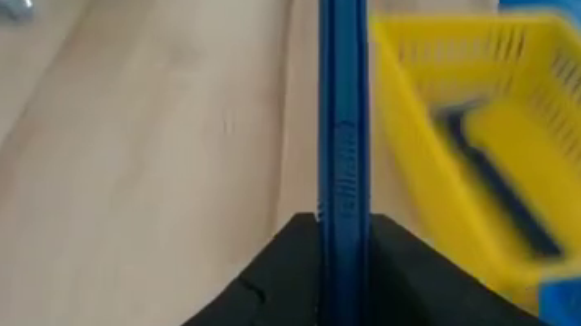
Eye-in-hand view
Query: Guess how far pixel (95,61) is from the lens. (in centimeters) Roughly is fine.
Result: ~31 cm.
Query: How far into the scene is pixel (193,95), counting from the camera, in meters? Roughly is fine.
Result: ~0.30 m.
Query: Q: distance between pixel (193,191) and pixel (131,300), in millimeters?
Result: ~59 mm.
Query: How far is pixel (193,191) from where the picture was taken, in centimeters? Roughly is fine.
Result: ~25 cm.
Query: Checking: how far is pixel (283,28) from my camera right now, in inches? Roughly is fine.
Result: ~14 in.
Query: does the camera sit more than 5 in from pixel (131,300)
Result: Yes.
